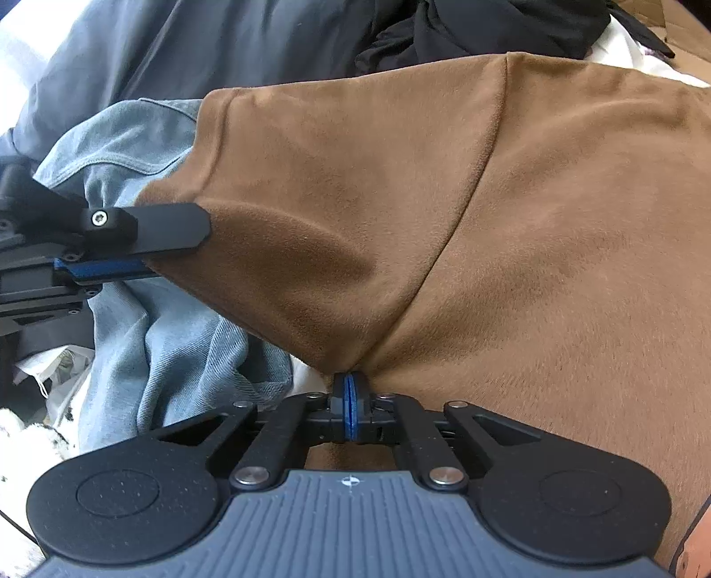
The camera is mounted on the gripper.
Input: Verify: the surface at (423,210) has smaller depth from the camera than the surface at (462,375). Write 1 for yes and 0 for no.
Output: 0
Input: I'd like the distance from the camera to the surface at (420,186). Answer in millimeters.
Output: 159 millimeters
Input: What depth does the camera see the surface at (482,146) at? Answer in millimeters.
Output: 148 millimeters
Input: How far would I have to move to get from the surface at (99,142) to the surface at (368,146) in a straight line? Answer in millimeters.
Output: 269 millimeters
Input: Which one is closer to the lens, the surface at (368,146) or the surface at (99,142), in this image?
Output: the surface at (368,146)
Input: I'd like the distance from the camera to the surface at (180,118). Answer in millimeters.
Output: 253 millimeters
